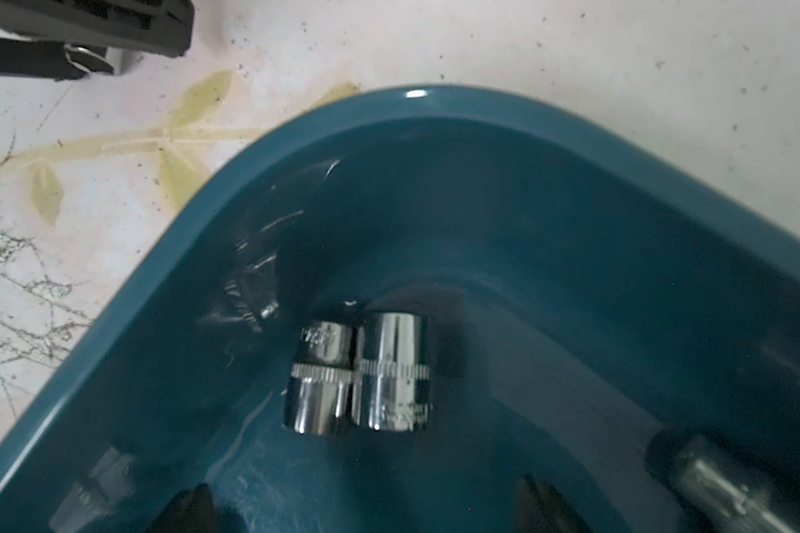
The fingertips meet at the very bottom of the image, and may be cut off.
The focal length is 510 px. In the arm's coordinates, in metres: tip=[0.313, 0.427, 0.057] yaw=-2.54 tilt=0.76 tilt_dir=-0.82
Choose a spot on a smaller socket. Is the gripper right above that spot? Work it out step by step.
Smaller socket: at (321, 377)
Going straight down, the gripper lands at: (380, 480)
Gap right in the image: about -0.012 m
Gap up in the image: about 0.023 m
Image right, in the arm's axes = (cos(yaw), sin(yaw)) = (cos(-2.54), sin(-2.54)) = (-0.824, -0.566)
Image up, in the arm's axes = (-sin(yaw), cos(yaw)) = (0.566, -0.824)
Move = gap right * image right + gap up * image up = -0.012 * (-0.824, -0.566) + 0.023 * (0.566, -0.824) = (0.023, -0.012) m
New position = tip + move = (0.313, 0.427) + (0.023, -0.012) = (0.336, 0.415) m
Length of the move = sqrt(0.023^2 + (-0.012)^2) = 0.026 m
Lined up (within 0.02 m)? 0.026 >= 0.02, so no
